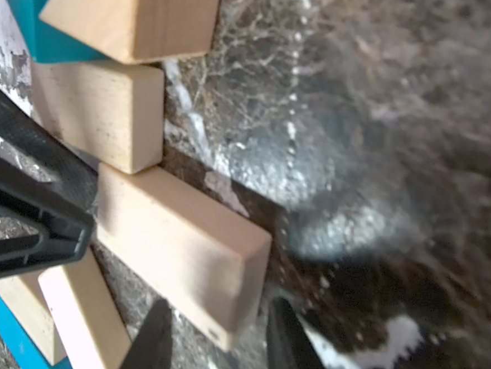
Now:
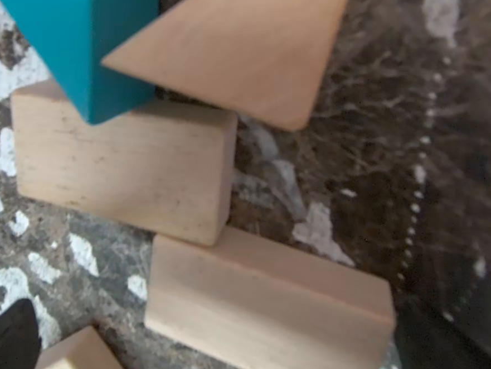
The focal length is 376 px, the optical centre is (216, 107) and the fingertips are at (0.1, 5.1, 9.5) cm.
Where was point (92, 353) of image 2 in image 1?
[84, 267]
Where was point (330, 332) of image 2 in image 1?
[202, 263]
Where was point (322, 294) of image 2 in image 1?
[196, 227]
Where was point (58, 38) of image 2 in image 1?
[25, 2]
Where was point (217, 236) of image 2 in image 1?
[135, 167]
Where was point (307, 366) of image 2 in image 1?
[193, 293]
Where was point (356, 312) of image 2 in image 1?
[220, 247]
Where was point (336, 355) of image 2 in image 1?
[209, 286]
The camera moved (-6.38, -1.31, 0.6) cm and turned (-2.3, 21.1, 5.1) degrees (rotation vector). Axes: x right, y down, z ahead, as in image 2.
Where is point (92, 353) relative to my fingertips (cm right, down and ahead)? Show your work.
In image 1: (84, 267)
Lens distortion: small
Corrected for the turn = (84, 267) rotated by (2.3, -21.1, -5.1) degrees = (-80, 303)
Disparity in x = -80 - 92 = -172 px
Pixels from centre = -80 - 216 = -296 px
Depth = (focal length · move right - pixels from centre · move ahead) / disparity = (376 · (-6.38) - (-296) · 0.6) / (-172) = (-2398.88 - (-177.6)) / (-172) = -2221.28 / (-172) = 12.9 cm
Right of the camera ≈ -4.3 cm
Down from the camera ≈ 7.9 cm
From the fingertips = (right, down, depth) - fingertips = (-4.3, 7.9, 12.9) - (0.1, 5.1, 9.5) = (-4.4, 2.8, 3.4) cm
Would closing now pinch that exact spot? no
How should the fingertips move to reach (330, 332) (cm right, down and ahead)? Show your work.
In image 1: (202, 263)
Lens distortion: small
Corrected for the turn = (202, 263) rotated by (2.3, -21.1, -5.1) degrees = (71, 264)
Disparity in x = 71 - 330 = -259 px
Pixels from centre = 71 - 216 = -145 px
Depth = (focal length · move right - pixels from centre · move ahead) / disparity = (376 · (-6.38) - (-145) · 0.6) / (-259) = (-2398.88 - (-87)) / (-259) = -2311.88 / (-259) = 8.9 cm
Right of the camera ≈ 2.7 cm
Down from the camera ≈ 5.0 cm
From the fingertips = (right, down, depth) - fingertips = (2.7, 5.0, 8.9) - (0.1, 5.1, 9.5) = (2.6, -0.1, -0.6) cm
Would closing now pinch that exact spot? maybe
